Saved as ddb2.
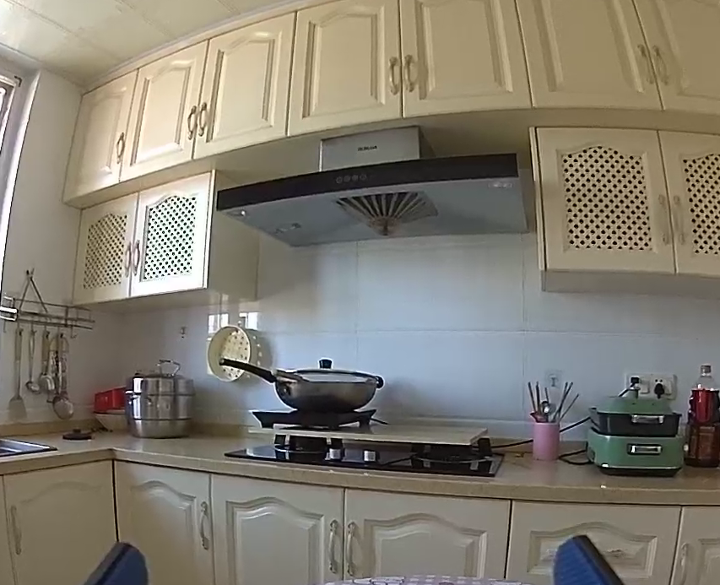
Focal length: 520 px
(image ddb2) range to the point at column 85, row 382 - 6.8 feet
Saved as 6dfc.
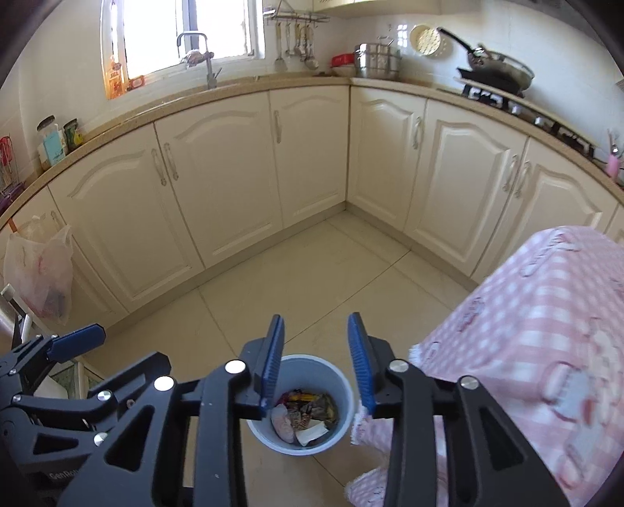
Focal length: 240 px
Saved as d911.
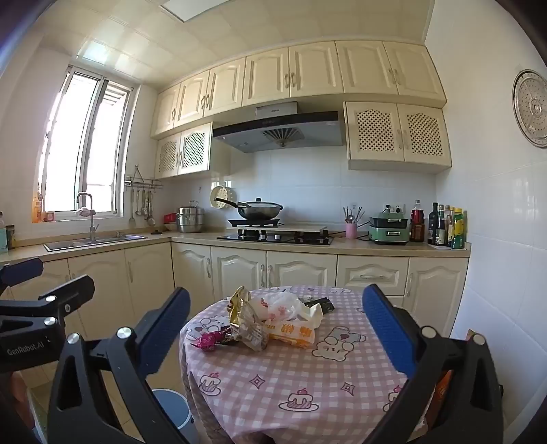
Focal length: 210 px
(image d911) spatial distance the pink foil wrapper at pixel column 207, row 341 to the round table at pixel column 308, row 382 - 0.7 feet
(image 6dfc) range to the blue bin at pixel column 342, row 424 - 1.5 feet
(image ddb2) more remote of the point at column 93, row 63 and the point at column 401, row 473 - the point at column 93, row 63
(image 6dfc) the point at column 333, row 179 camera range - 4.0 feet
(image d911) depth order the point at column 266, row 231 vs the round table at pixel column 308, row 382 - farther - the point at column 266, row 231
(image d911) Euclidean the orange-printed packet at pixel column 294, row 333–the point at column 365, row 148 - 4.2 feet
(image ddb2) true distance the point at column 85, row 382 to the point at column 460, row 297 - 5.4 feet
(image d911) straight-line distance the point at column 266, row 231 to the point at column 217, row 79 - 4.6 feet
